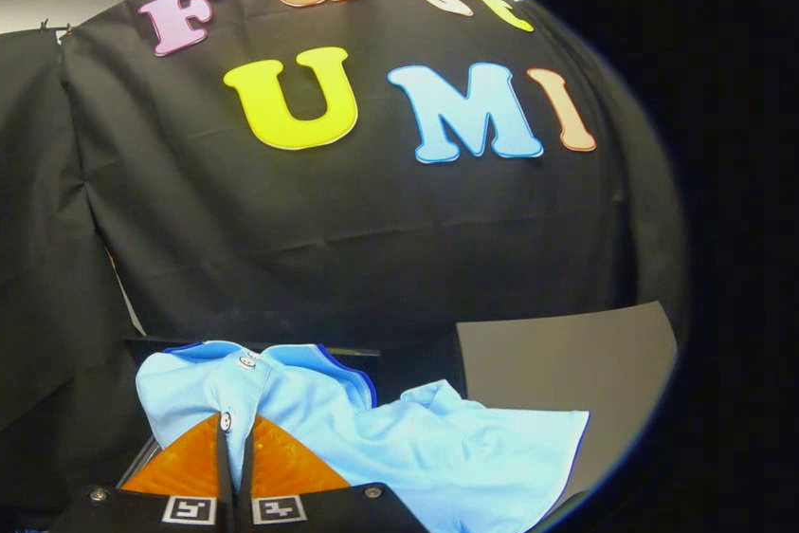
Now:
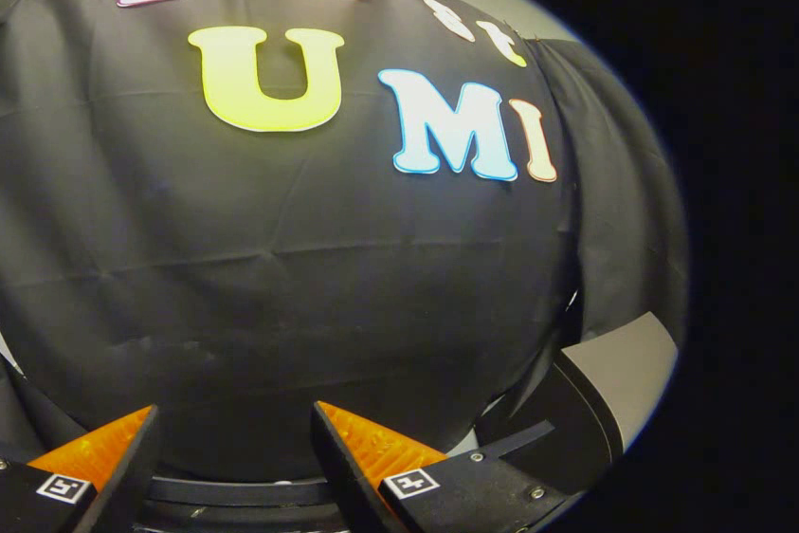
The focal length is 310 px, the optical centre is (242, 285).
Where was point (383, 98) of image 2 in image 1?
[396, 98]
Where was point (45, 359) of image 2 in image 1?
[168, 325]
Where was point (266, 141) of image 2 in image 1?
[307, 157]
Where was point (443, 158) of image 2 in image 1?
[462, 145]
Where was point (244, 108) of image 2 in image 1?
[283, 133]
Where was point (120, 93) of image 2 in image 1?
[189, 137]
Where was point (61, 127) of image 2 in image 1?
[155, 168]
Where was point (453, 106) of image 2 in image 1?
[463, 92]
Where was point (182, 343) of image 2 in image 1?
[266, 311]
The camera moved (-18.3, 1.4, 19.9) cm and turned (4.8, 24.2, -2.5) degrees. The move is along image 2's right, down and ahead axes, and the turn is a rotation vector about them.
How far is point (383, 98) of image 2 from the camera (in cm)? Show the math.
Same point in image 1: (396, 98)
Lens distortion: too large to triangulate
Depth by eye ≈ 50.3 cm
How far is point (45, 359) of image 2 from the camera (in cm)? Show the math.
Same point in image 1: (168, 325)
Lens distortion: too large to triangulate
Depth by eye ≈ 55.2 cm
